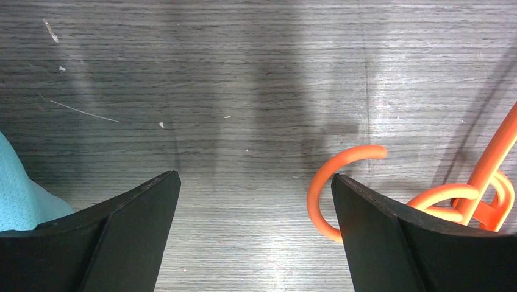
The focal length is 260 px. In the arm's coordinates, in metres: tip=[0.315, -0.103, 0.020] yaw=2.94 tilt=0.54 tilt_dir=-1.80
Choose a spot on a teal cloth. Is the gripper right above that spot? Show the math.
Teal cloth: pixel (31, 207)
Where the gripper would land: (253, 173)
Gap right in the image: about -0.079 m
Gap up in the image: about 0.014 m, after correcting for the viewing angle (in raw pixels, the point is below the landing spot)
Image right, in the arm's axes = (cos(yaw), sin(yaw)) = (cos(2.94), sin(2.94)) = (-0.980, 0.200)
Image up, in the arm's axes = (-sin(yaw), cos(yaw)) = (-0.200, -0.980)
Move = gap right * image right + gap up * image up = -0.079 * (-0.980, 0.200) + 0.014 * (-0.200, -0.980) = (0.075, -0.030) m
Goal = tip + move = (0.315, -0.103) + (0.075, -0.030) = (0.390, -0.133) m
Distance to move = sqrt(0.075^2 + (-0.030)^2) = 0.081 m
Lined up (within 0.02 m)? 0.081 >= 0.02, so no
